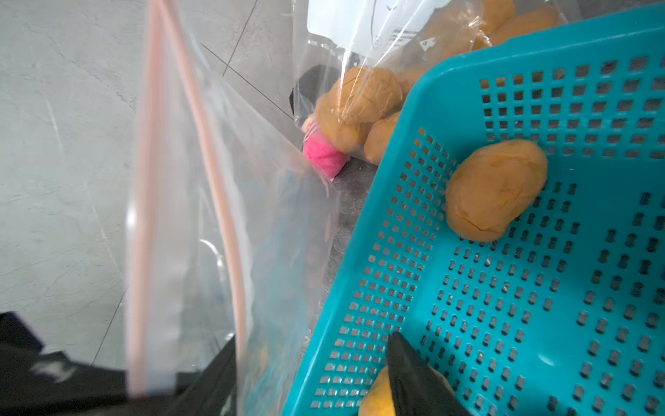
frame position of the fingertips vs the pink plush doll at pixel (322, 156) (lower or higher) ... lower
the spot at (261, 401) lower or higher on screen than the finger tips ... lower
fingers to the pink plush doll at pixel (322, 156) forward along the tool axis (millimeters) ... 285
